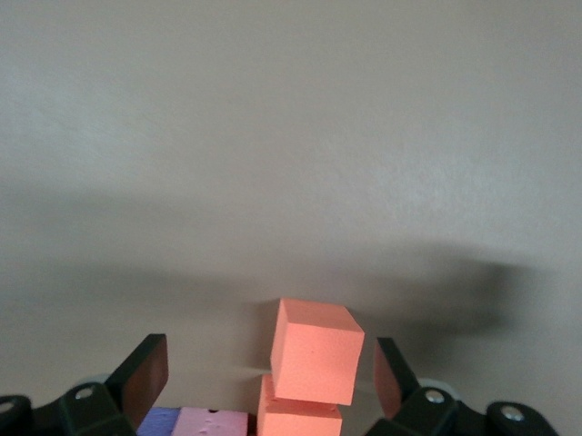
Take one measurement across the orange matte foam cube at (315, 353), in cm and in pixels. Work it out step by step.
Physical size ≈ 7.8 cm
Opposite edges: (310, 401), (322, 303)
Size in pixels = √((322 - 310)² + (401 - 303)²) = 99 px
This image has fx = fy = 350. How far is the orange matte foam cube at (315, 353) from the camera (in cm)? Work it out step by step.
Distance from the camera = focal length · physical size / size in pixels = 350 · 7.8 / 99 = 27.6 cm
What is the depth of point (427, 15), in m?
0.31
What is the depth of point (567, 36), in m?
0.32
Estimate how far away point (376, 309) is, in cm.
32.7
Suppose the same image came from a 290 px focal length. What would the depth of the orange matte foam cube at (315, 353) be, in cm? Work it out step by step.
Distance from the camera = focal length · physical size / size in pixels = 290 · 7.8 / 99 = 22.8 cm
